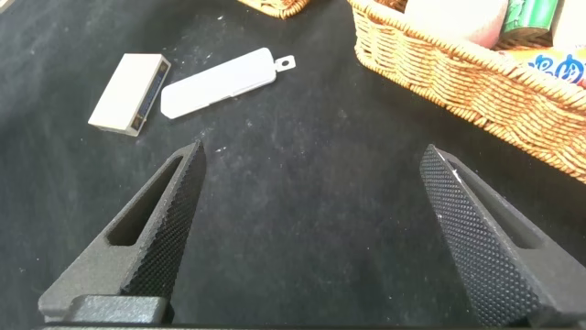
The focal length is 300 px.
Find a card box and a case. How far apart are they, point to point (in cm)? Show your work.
Card box: at (128, 93), depth ≈ 32.9 cm
Case: at (220, 82), depth ≈ 30.1 cm
Offset in the image plane ≈ 10.9 cm
Depth offset = 32.9 - 30.1 = 2.8 cm
Straight-line distance = √(offset in the image plane² + depth offset²) = √(10.9² + 2.8²) = 11.3 cm
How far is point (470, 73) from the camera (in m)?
0.18
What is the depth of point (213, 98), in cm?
29.8
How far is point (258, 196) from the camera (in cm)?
24.9
